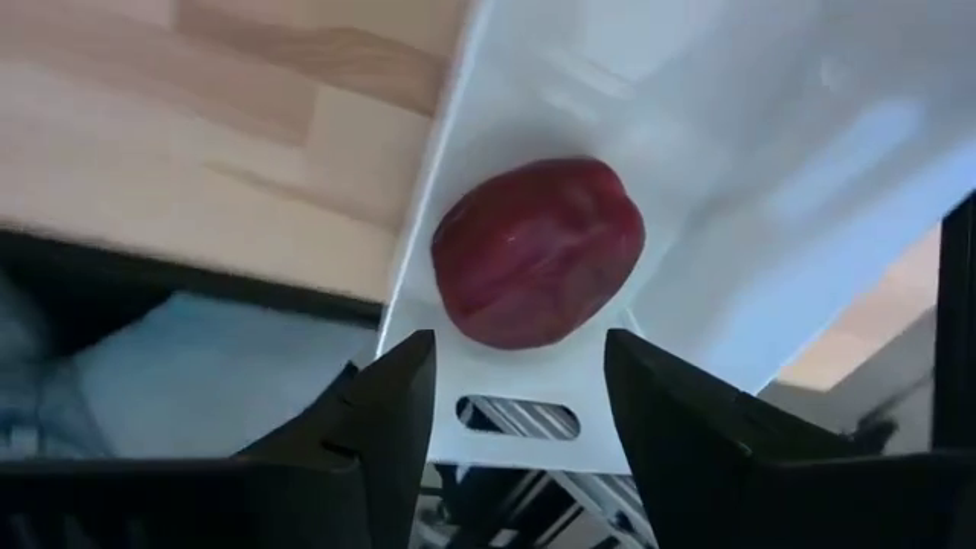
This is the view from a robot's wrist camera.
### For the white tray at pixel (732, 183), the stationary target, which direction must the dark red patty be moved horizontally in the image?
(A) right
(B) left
A

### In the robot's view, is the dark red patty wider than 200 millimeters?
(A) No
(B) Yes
A

